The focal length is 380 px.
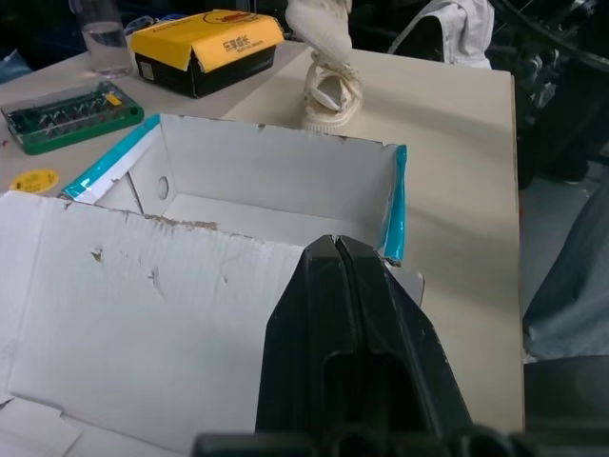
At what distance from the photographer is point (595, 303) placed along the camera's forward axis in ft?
2.533

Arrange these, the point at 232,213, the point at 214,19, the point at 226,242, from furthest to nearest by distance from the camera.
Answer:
the point at 214,19 > the point at 232,213 > the point at 226,242

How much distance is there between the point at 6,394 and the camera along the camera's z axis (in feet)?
0.694

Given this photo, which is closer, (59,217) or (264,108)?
(59,217)

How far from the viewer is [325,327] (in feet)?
0.199

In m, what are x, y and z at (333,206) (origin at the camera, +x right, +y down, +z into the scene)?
(0.026, -0.022, 0.337)

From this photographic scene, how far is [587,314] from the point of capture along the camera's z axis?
793 millimetres

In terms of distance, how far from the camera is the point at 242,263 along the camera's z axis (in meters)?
0.203

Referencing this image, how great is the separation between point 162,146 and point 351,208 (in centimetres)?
17.5

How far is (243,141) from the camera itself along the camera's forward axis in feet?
1.042

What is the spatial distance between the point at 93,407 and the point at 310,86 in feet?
1.290

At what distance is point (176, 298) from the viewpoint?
205mm

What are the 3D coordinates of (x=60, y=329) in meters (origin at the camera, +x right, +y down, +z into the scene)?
(-0.141, 0.057, 0.212)

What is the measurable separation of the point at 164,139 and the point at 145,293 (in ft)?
0.555

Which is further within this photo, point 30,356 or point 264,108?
point 264,108

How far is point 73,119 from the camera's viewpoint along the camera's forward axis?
44.3 cm

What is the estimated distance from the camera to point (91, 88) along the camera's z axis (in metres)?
0.509

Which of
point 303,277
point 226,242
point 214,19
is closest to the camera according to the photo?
point 303,277

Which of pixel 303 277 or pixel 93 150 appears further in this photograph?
pixel 93 150

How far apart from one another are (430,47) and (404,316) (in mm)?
949

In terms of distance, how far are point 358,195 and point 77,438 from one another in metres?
0.254

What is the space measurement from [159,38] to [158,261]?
0.442 m

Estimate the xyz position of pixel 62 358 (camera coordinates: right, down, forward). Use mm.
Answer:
(-139, 73, 212)
